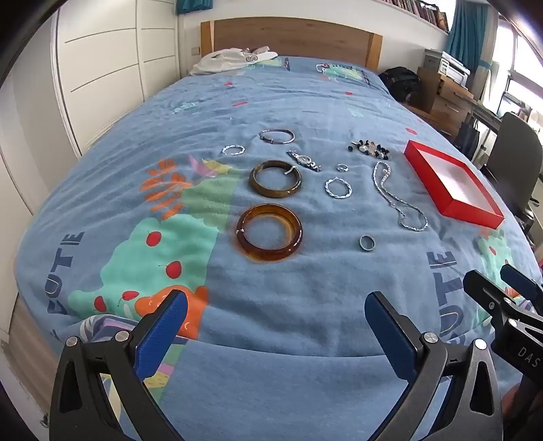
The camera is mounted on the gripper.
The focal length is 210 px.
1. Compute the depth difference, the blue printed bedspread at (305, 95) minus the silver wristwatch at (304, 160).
I'd say 287 mm.
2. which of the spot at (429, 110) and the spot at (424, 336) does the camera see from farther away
The spot at (429, 110) is more distant.
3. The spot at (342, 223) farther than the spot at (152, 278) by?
The spot at (342, 223) is farther by 56 mm.
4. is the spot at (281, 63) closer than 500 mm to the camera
no
